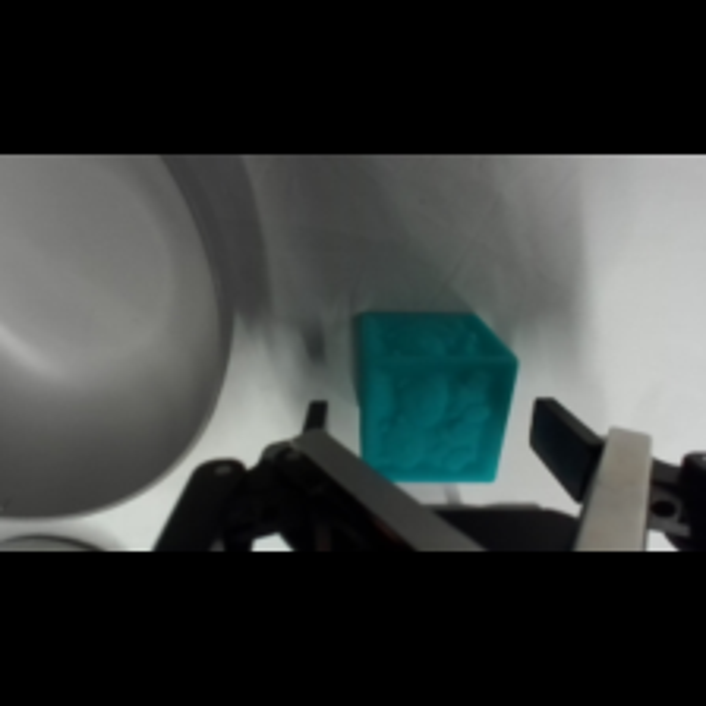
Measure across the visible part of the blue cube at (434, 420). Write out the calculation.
Actual size ≈ 7.0 cm
Edge pixels: (434, 313), (434, 480)
Size in pixels = 480 - 313 = 167 px
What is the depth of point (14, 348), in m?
0.175
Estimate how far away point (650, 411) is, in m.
0.193
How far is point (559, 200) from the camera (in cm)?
15.6
